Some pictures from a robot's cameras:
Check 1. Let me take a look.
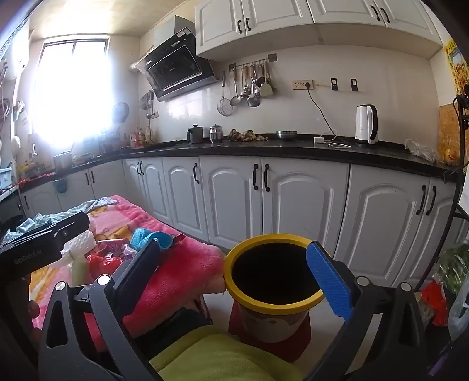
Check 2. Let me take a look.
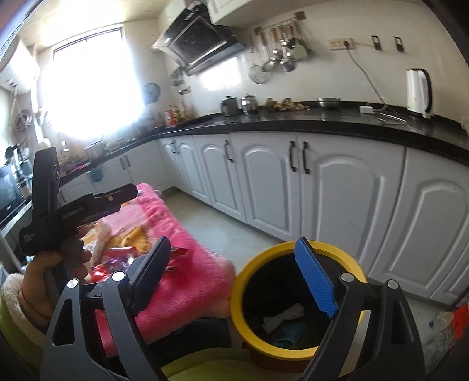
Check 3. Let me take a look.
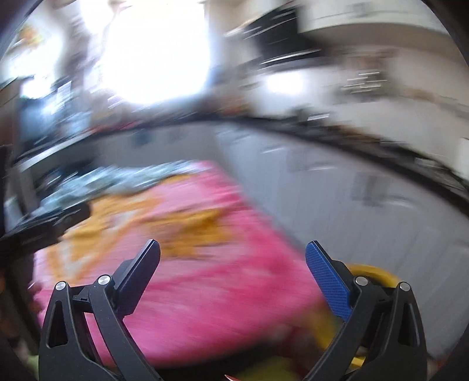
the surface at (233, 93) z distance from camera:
2.20 metres
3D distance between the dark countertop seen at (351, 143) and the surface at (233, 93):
2.02 metres
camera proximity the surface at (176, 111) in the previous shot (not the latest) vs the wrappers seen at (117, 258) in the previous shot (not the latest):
The wrappers seen at (117, 258) in the previous shot (not the latest)
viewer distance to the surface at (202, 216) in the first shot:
1.17 metres
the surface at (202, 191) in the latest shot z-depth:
0.56 metres
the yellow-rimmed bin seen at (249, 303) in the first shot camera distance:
0.30 metres
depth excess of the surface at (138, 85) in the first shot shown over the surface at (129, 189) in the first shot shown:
0.30 metres
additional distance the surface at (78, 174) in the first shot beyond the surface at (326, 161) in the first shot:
0.65 metres
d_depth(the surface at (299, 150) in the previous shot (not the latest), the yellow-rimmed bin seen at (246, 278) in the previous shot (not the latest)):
0.28 metres
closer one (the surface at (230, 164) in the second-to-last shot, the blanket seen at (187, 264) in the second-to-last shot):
The blanket seen at (187, 264) in the second-to-last shot
